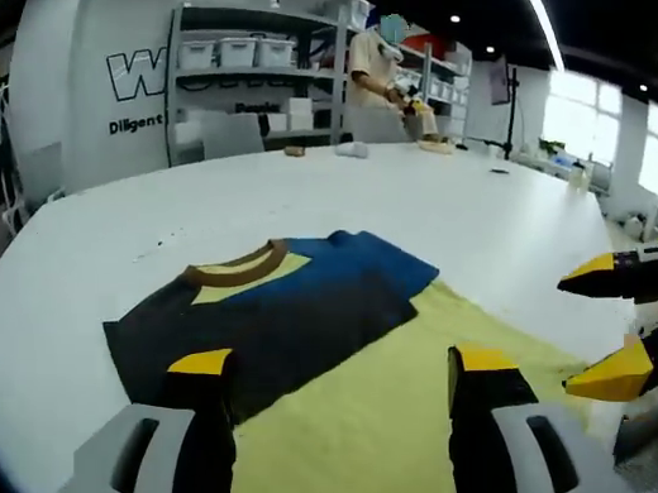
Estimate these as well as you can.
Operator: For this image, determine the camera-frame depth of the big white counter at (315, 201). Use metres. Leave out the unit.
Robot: 0.543
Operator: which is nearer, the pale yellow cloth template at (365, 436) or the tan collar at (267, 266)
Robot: pale yellow cloth template
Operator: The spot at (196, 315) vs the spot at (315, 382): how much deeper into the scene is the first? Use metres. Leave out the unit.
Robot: 0.048
